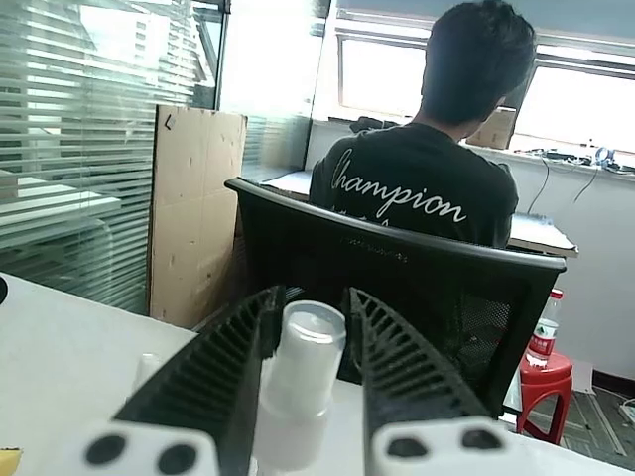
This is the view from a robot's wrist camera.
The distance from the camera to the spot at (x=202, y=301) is 1.51 m.
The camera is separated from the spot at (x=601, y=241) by 1.93 m.
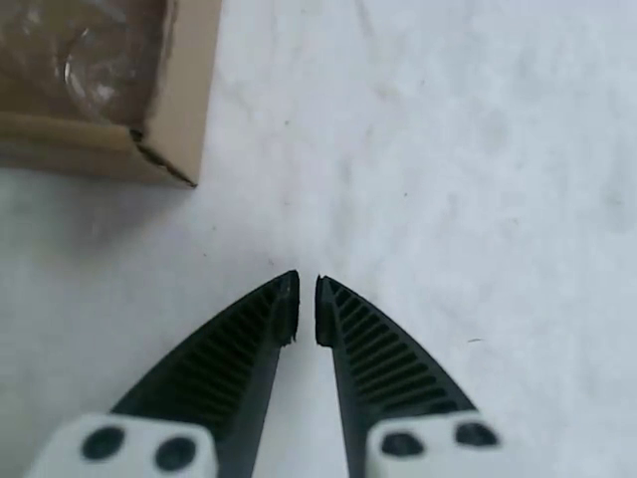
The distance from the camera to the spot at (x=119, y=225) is 0.15 m.
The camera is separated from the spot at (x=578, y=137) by 0.16 m.
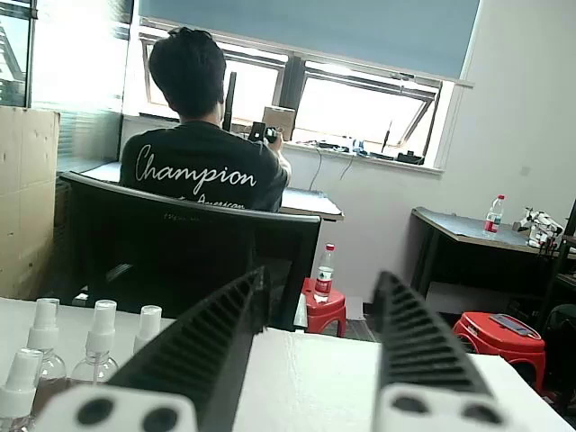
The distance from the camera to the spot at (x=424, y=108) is 2.27 m.
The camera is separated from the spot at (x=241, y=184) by 0.96 m.
